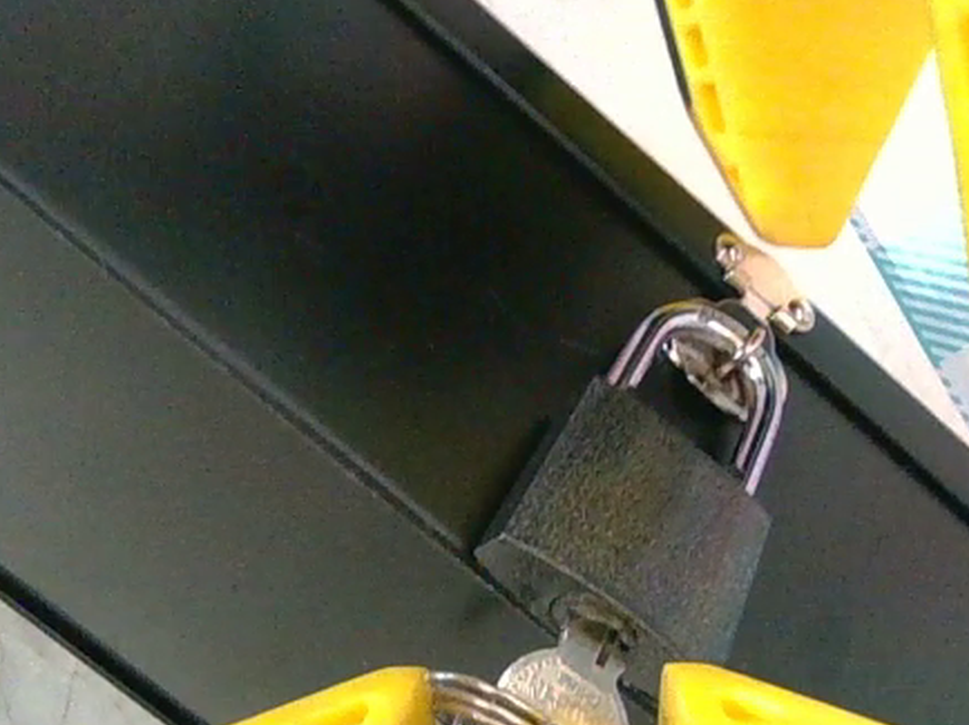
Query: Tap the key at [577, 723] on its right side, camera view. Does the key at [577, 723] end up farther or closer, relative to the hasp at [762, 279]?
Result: Farther
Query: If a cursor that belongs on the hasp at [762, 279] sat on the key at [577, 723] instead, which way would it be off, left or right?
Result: Left
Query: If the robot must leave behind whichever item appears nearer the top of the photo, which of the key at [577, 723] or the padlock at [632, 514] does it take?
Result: The key
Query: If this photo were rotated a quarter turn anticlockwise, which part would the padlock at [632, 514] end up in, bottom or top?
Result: Top
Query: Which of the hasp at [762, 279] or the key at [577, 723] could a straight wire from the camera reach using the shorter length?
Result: The key
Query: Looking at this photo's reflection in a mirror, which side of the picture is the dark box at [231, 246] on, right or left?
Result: Right
